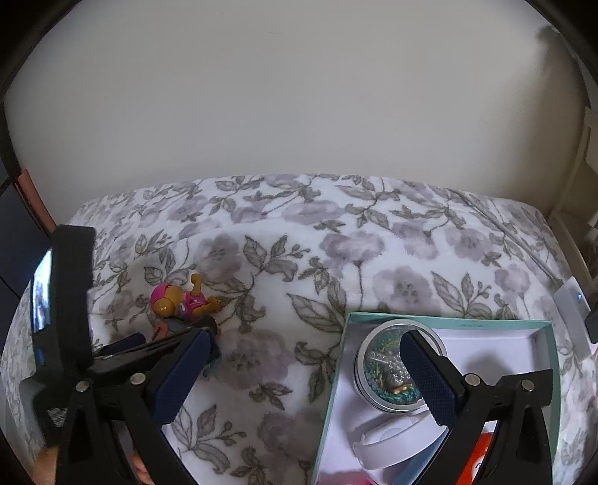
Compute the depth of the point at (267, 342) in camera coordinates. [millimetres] The depth is 193 millimetres.
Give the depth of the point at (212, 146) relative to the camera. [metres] 0.359 metres or so.
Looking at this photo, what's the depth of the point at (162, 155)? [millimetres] Estimated at 382 millimetres.
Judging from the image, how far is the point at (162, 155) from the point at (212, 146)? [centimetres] approx 13.7 centimetres
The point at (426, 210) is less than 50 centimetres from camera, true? yes
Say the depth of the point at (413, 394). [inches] The camera is 4.9 inches from the point at (413, 394).
